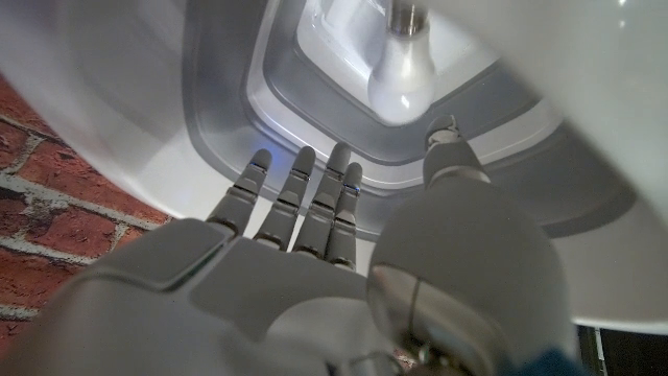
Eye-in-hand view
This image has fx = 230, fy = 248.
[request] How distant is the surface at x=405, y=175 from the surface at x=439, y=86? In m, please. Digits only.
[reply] 0.086
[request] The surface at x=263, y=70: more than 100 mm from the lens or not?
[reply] Yes.
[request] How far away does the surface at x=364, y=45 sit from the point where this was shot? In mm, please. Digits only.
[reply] 225
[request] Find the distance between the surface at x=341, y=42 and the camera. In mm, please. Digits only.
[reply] 226
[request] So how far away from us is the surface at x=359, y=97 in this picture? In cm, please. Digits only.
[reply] 25.5
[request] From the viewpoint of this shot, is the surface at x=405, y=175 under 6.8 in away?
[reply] No.
